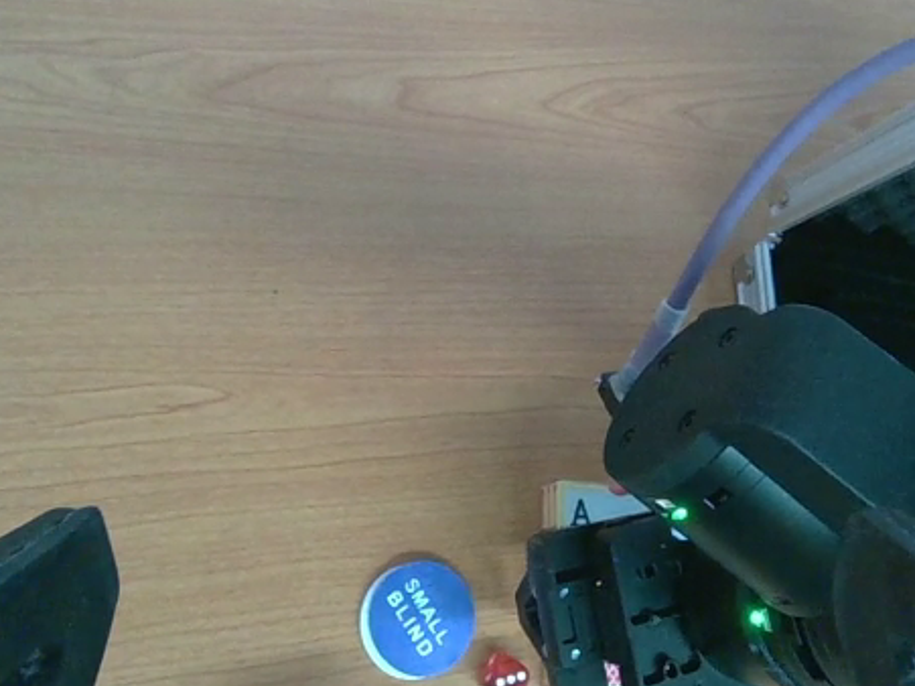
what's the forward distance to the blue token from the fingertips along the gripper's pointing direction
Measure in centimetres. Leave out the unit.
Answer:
17.7
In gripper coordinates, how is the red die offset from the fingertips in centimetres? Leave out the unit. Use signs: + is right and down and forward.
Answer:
+1.4, +22.7, +16.1
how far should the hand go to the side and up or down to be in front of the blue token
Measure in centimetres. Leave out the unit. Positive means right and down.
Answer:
-2.5, +20.8
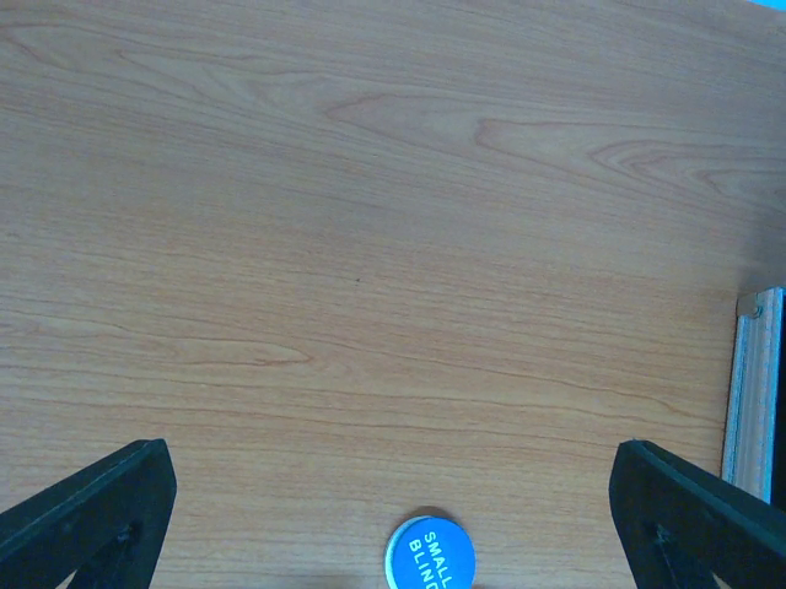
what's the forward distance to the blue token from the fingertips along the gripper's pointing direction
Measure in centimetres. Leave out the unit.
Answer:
10.6
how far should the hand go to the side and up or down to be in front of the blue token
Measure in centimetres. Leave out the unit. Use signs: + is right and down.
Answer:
+2.2, +16.7
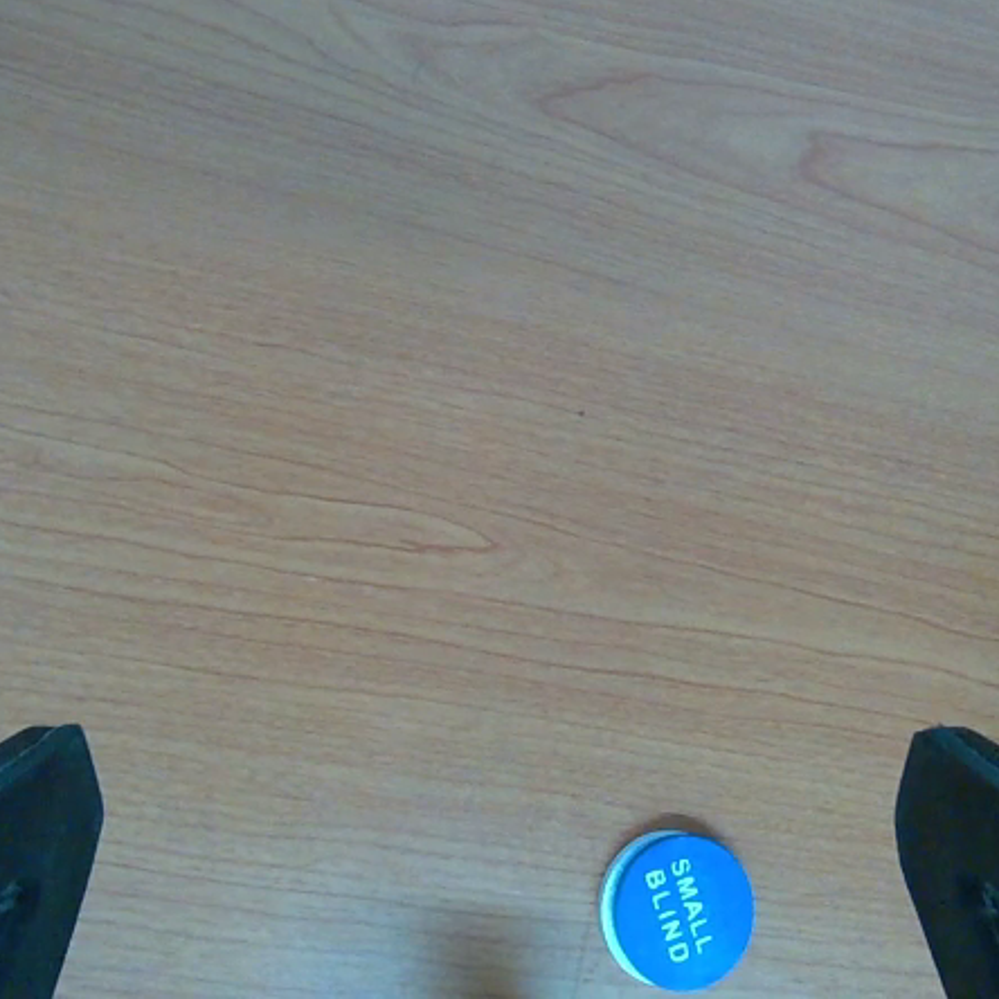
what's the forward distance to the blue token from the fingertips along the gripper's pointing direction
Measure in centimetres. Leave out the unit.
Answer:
12.3
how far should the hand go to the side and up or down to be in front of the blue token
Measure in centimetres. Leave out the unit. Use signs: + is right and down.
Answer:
+5.7, +17.1
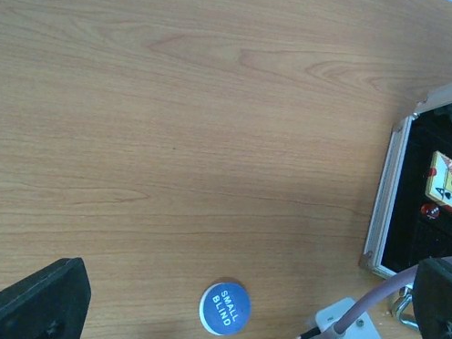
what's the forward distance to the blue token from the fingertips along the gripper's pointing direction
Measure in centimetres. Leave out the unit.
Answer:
17.4
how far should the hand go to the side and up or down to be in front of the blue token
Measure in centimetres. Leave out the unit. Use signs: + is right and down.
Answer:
-2.2, +20.4
